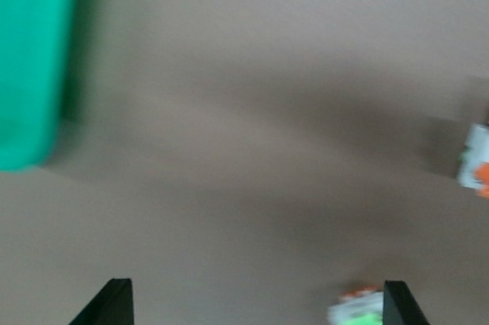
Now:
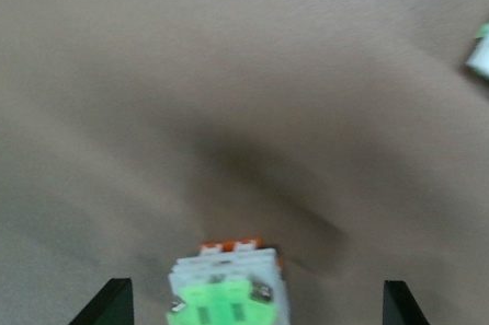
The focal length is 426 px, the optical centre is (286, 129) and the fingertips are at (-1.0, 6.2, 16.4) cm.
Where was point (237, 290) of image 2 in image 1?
[370, 318]
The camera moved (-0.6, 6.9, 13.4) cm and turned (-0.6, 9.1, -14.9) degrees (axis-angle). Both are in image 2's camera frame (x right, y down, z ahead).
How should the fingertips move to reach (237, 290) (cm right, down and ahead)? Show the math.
Match in image 1: (370, 318)
Lens distortion: small, but the parallax is too slight for a reliable depth
Depth by eye ≈ 14.4 cm
Right of the camera = (x - centre x) * depth / focal length = (237 - 286) * 14.4 / 426 = -1.7 cm
Down from the camera = (y - centre y) * depth / focal length = (290 - 129) * 14.4 / 426 = 5.4 cm
Offset = (right, down, depth) - fingertips = (-1.7, 5.4, 14.4) - (-1.0, 6.2, 16.4) = (-0.7, -0.8, -2.0) cm
Is that point where the fingertips would close? yes
